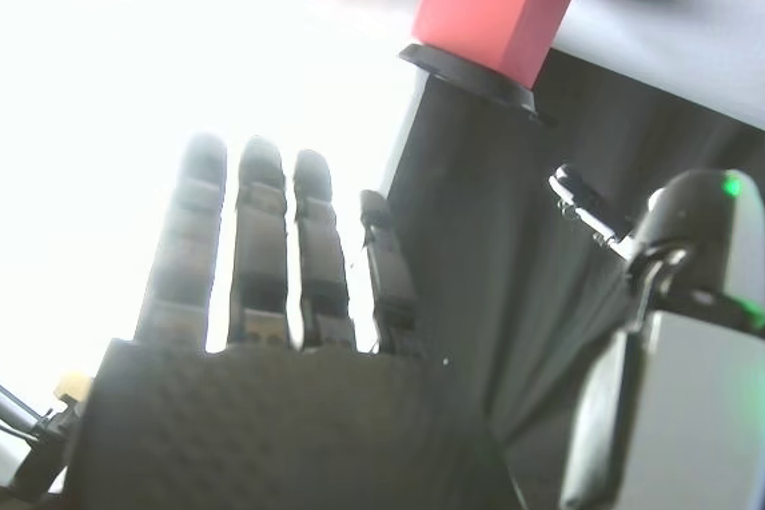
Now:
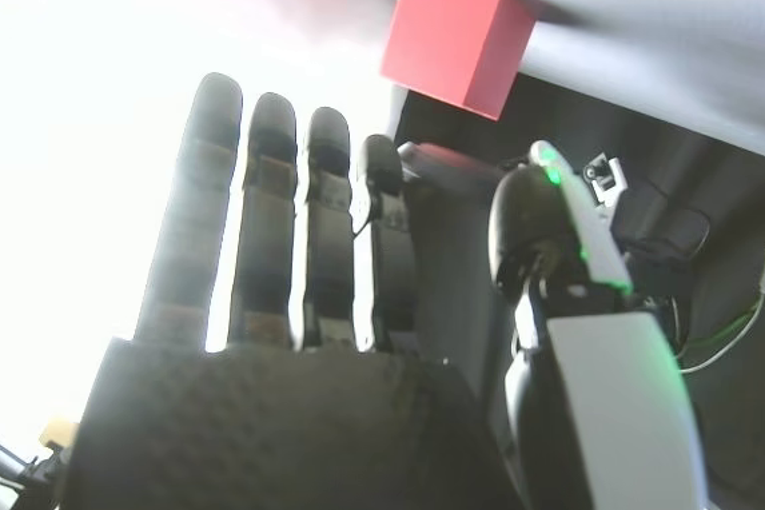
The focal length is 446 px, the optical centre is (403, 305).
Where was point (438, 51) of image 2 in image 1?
[475, 11]
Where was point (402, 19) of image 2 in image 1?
out of view
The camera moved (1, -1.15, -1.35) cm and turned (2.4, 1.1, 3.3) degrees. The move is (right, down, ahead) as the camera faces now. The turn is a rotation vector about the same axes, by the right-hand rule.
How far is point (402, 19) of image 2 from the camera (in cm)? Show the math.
In image 1: out of view, so can't triangulate
Estimated depth ~ 48.5 cm
